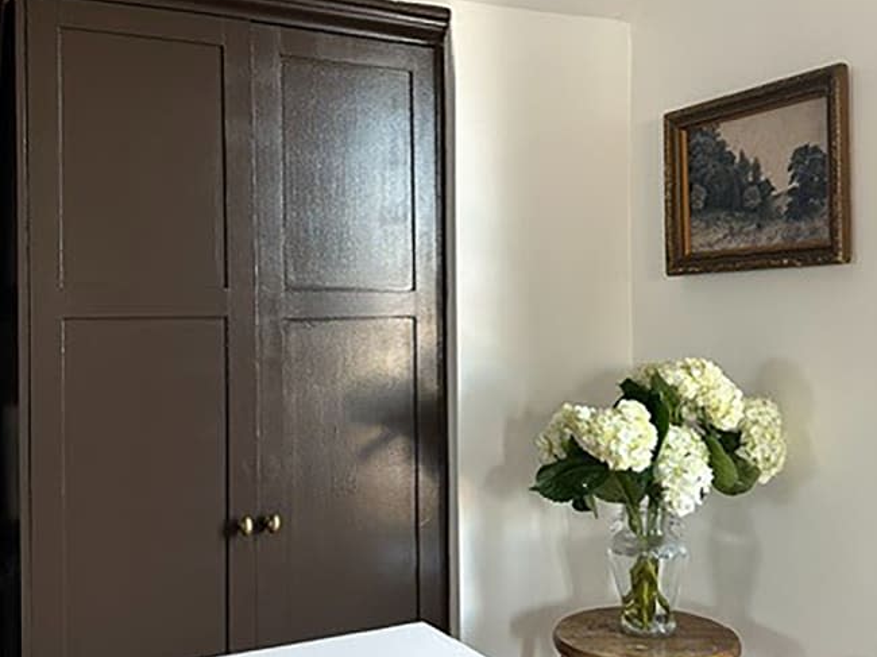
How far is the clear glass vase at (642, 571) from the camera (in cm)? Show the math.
Edges: (653, 510), (636, 634)
Physical size ≈ 23.7 cm
Size in the image = sqrt((653 - 636)^2 + (634 - 510)^2) = 125 px
Focal length ≈ 1060 px
Depth = focal length * physical size / size in the image = 1060 * 23.7 / 125 = 201.0 cm
